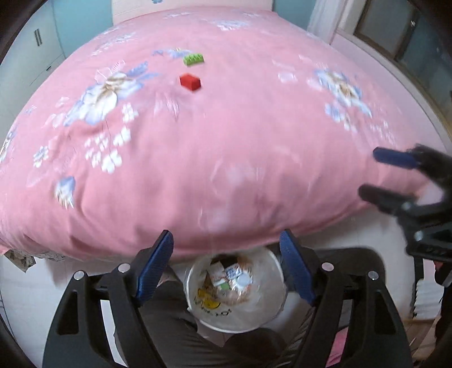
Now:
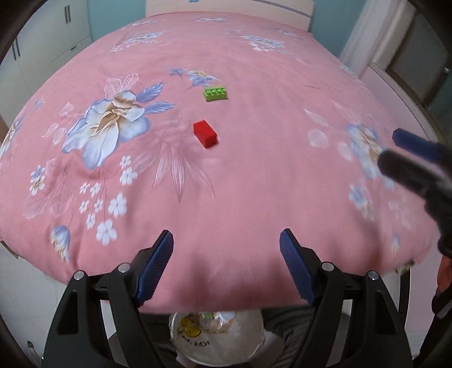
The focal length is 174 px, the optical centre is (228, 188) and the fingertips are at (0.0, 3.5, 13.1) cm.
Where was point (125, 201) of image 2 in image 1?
[129, 132]
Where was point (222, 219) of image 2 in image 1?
[215, 127]
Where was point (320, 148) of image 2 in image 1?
[291, 83]
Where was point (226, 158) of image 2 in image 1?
[210, 93]
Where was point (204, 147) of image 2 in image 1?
[191, 91]
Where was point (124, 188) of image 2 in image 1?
[127, 124]
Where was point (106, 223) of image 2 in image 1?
[111, 155]
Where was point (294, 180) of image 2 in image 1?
[271, 102]
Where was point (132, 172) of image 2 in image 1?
[133, 112]
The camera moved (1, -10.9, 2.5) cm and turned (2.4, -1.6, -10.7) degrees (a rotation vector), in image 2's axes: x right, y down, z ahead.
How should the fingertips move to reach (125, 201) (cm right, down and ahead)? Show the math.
Match in image 1: (129, 132)
Lens distortion: too large to triangulate
Depth by eye ≈ 18.6 cm
Right of the camera ≈ -12.5 cm
Down from the camera ≈ 1.7 cm
Offset = (right, down, depth) − fingertips = (-12.5, 1.7, 18.6) − (0.0, 3.5, 13.1) = (-12.5, -1.8, 5.5) cm
Would closing now pinch that exact spot? no
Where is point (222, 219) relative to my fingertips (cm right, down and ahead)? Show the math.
Match in image 1: (215, 127)
Lens distortion: small
Without the rotation = (215, 127) rotated by (-2.4, 1.6, 10.7) degrees = (231, 134)
Shift in y = 134 − 219 = -85 px
Pixels from centre = 134 − 188 = -54 px
Depth = (focal length × move down − pixels from centre × move ahead) / shift = (174 × (-10.9) − (-54) × 2.5) / (-85) = (-1896.6 − (-135)) / (-85) = -1761.6 / (-85) = 20.7 cm
Right of the camera = (x − centre x) × depth / focal length = (222 − 228) × 20.7 / 174 = -0.7 cm
Down from the camera = (y − centre y) × depth / focal length = (219 − 188) × 20.7 / 174 = 3.7 cm
Offset = (right, down, depth) − fingertips = (-0.7, 3.7, 20.7) − (0.0, 3.5, 13.1) = (-0.7, 0.2, 7.6) cm
Would closing now pinch that exact spot? no
